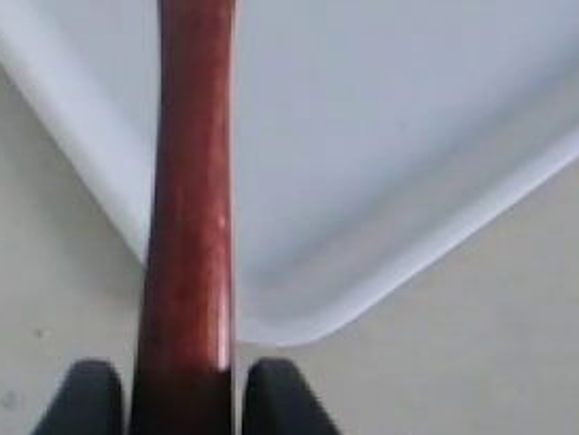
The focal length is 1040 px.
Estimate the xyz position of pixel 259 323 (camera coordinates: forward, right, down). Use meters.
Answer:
(0.265, -0.008, 0.027)

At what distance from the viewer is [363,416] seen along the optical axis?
0.263 meters

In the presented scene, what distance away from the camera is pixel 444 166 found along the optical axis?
0.920 feet

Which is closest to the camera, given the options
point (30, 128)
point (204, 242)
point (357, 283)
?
point (204, 242)

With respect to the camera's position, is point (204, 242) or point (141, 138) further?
point (141, 138)

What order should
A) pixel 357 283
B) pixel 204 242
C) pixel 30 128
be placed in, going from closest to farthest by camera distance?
1. pixel 204 242
2. pixel 357 283
3. pixel 30 128

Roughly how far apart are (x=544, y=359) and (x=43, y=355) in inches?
4.96

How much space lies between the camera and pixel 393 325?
269 mm

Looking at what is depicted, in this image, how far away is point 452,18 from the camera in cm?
29.3

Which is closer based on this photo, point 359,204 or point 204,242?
point 204,242

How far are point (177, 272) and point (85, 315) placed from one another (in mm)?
176

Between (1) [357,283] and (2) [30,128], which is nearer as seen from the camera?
(1) [357,283]

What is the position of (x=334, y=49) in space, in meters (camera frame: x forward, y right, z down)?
(0.292, 0.012, -0.047)

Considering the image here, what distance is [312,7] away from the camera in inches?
11.66

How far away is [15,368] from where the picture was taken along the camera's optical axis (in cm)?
27.1

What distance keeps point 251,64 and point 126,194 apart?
5.2 cm

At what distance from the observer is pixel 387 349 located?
0.268 meters

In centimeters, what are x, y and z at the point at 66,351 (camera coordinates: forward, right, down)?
(27.2, -5.8, 3.5)

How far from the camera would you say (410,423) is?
0.262 meters

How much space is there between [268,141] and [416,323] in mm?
62

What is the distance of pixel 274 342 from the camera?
0.262m

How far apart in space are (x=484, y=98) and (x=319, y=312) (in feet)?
0.245

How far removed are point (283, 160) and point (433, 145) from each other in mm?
40
